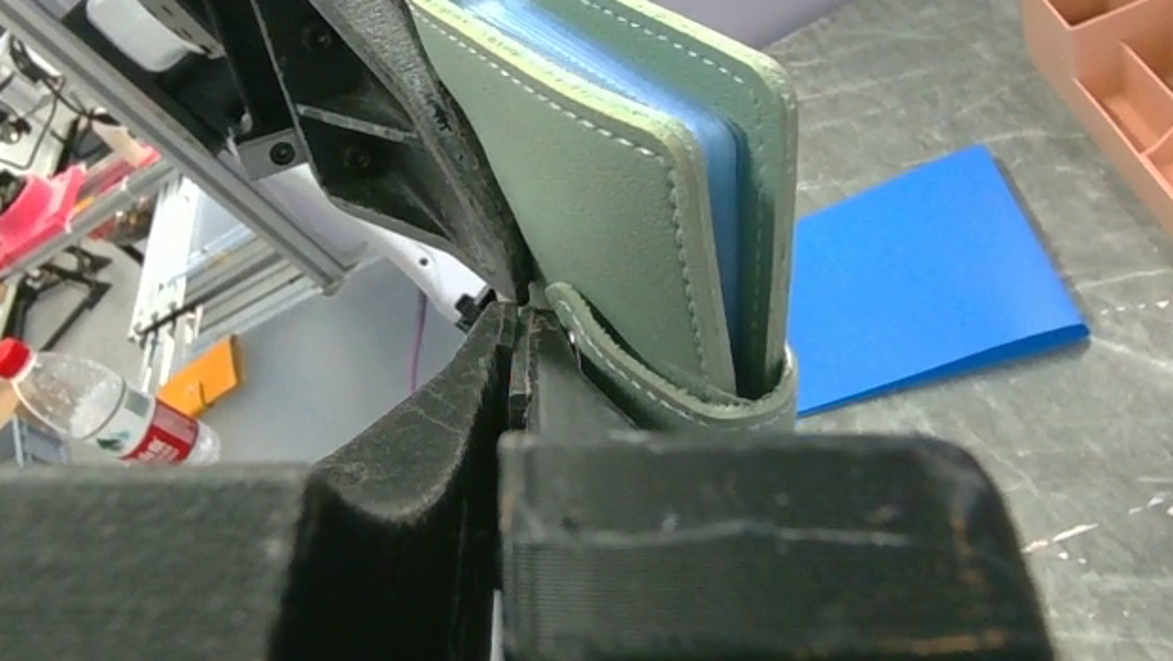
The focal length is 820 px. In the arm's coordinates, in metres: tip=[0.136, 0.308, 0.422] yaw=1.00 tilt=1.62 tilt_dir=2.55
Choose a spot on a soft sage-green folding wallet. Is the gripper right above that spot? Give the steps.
Soft sage-green folding wallet: at (595, 158)
Where the gripper would land: (526, 322)
Offset right in the picture ≈ 0.031 m
Offset up in the picture ≈ -0.012 m, ignoring height (the point only appears above the landing spot because of the viewpoint)
Picture right, in the arm's axes = (cos(yaw), sin(yaw)) = (cos(1.00), sin(1.00)) = (0.540, 0.841)
Picture up, in the arm's axes = (-sin(yaw), cos(yaw)) = (-0.841, 0.540)
Move = offset right · picture right + offset up · picture up = 0.031 · (0.540, 0.841) + (-0.012) · (-0.841, 0.540) = (0.027, 0.020) m
New position = tip + move = (0.136, 0.308) + (0.027, 0.020) = (0.163, 0.328) m
Length of the move = √(0.027² + 0.020²) = 0.034 m
Lined up (within 0.02 m)? 0.034 ≥ 0.02, so no
